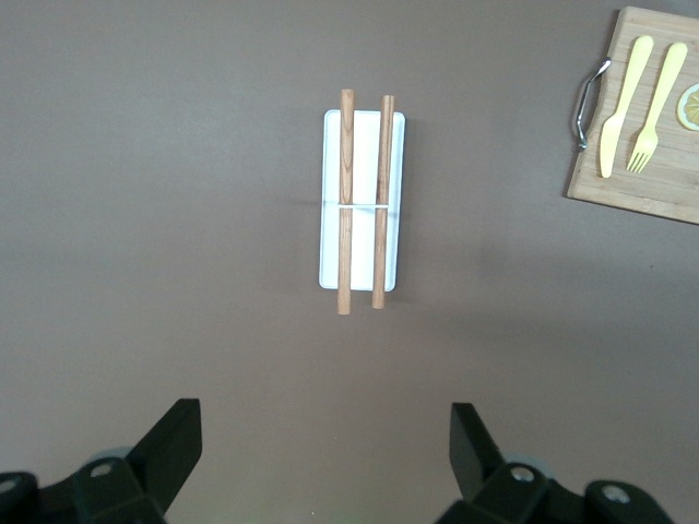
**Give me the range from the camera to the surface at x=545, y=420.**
62.5 centimetres

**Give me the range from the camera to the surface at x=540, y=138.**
56.0 centimetres

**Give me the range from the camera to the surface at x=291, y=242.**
59.0 centimetres

